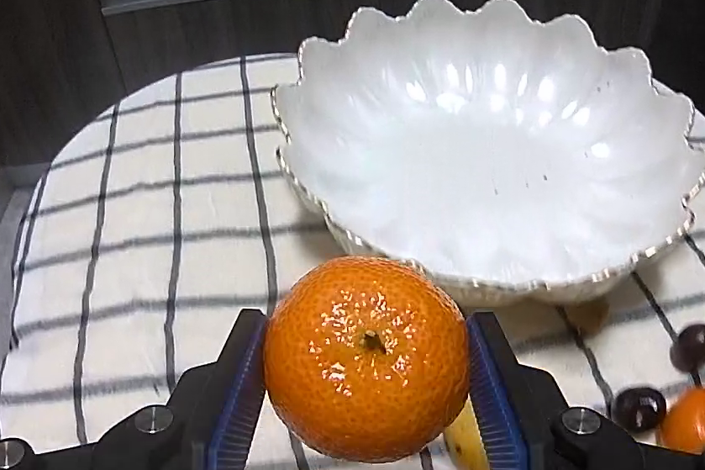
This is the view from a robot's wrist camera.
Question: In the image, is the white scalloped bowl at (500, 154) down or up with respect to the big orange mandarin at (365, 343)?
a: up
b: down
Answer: a

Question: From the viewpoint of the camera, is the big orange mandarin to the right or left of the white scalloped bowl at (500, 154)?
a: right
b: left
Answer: b

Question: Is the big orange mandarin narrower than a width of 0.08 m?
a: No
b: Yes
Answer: b

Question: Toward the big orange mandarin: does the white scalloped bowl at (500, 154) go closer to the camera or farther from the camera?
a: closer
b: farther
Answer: a

